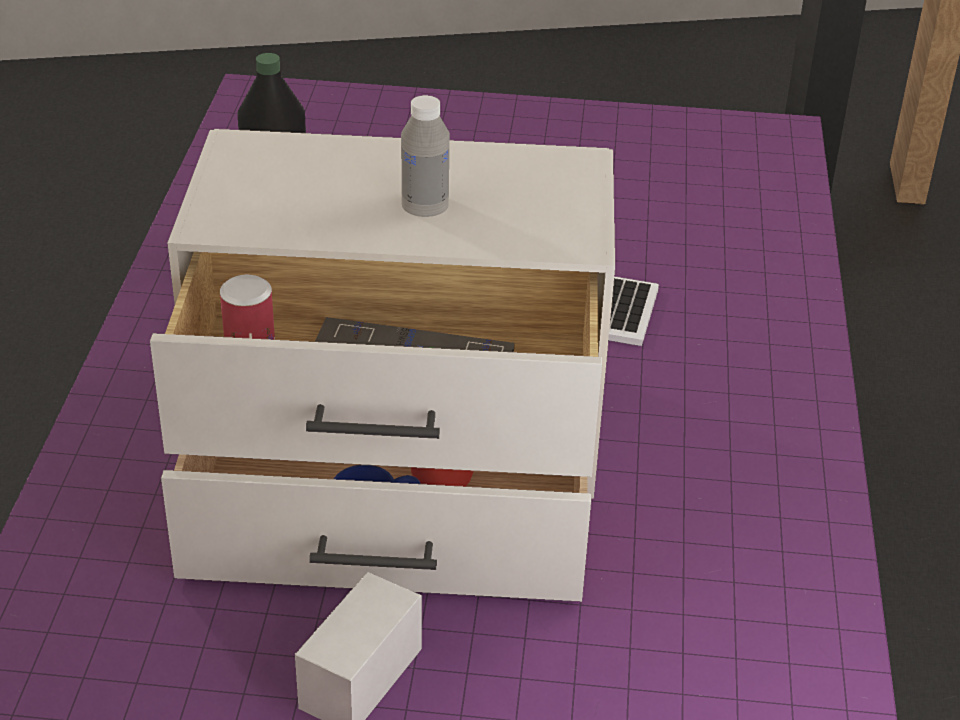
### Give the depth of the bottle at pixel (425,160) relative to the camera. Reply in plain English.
It's about 1.68 m away.

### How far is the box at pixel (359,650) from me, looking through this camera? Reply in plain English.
About 1.56 m.

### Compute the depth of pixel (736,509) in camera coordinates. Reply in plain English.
About 1.85 m from the camera.

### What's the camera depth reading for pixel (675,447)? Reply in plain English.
Maybe 1.94 m.

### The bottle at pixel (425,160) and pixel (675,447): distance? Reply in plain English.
About 0.50 m, straight-line.

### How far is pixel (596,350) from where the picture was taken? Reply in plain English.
Depth: 1.61 m.

